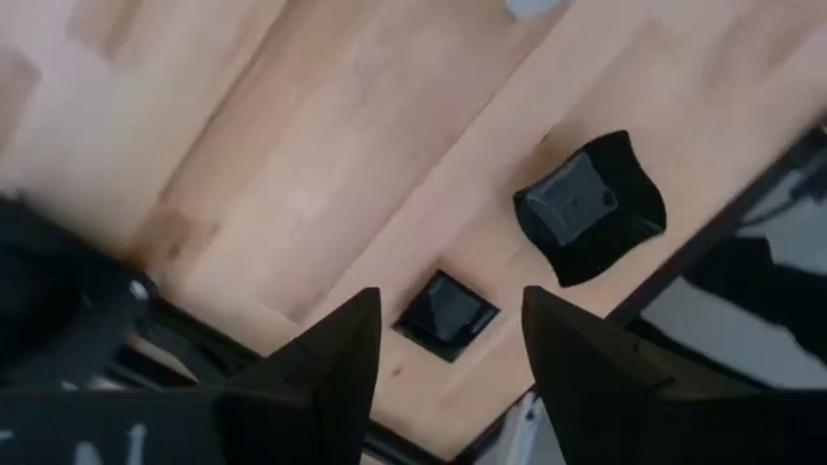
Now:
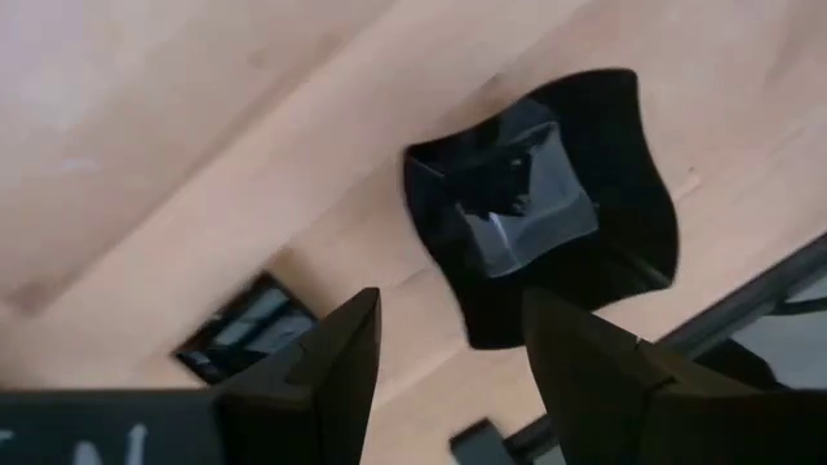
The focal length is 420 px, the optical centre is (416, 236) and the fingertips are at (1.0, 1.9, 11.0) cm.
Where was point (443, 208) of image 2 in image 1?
[533, 217]
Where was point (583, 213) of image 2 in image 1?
[609, 200]
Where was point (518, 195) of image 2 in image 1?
[573, 202]
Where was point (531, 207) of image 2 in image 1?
[580, 207]
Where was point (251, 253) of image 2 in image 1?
[424, 260]
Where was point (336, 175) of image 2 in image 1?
[465, 208]
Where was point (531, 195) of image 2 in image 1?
[579, 201]
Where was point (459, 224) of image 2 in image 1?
[539, 222]
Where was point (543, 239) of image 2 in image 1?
[589, 222]
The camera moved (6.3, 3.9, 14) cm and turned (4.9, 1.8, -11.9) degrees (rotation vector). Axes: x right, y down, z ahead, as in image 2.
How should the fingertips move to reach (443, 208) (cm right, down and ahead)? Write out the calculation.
Match in image 1: (533, 217)
Lens distortion: small
Corrected for the turn = (533, 217) rotated by (-4.9, -1.8, 11.9) degrees = (517, 276)
Parallax in x = 517 - 443 = 74 px
Pixels from centre = 517 - 416 = 101 px
Depth = (focal length × move right - pixels from centre × move ahead) / parallax = (420 × 6.3 - 101 × 14) / 74 = (2646 - 1414) / 74 = 1232 / 74 = 16.6 cm
Right of the camera = (x - centre x) × depth / focal length = (443 - 416) × 16.6 / 420 = 1.1 cm
Down from the camera = (y - centre y) × depth / focal length = (208 - 236) × 16.6 / 420 = -1.1 cm
Offset = (right, down, depth) - fingertips = (1.1, -1.1, 16.6) - (1.0, 1.9, 11.0) = (0.1, -3.0, 5.6) cm
Would the fingertips close on that exact spot? no
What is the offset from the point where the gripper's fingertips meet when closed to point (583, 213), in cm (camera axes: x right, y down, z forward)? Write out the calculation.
Match in image 1: (609, 200)
Lens distortion: small
Corrected for the turn = (609, 200) rotated by (-4.9, -1.8, 11.9) degrees = (593, 275)
Parallax in y = 275 - 213 = 62 px
Pixels from centre = 275 - 236 = 39 px
Depth = (focal length × move down - pixels from centre × move ahead) / parallax = (420 × 3.9 - 39 × 14) / 62 = (1638 - 546) / 62 = 1092 / 62 = 17.6 cm
Right of the camera = (x - centre x) × depth / focal length = (583 - 416) × 17.6 / 420 = 7.0 cm
Down from the camera = (y - centre y) × depth / focal length = (213 - 236) × 17.6 / 420 = -1.0 cm
Offset = (right, down, depth) - fingertips = (7.0, -1.0, 17.6) - (1.0, 1.9, 11.0) = (6.0, -2.9, 6.6) cm
Would the fingertips close on that exact spot? no
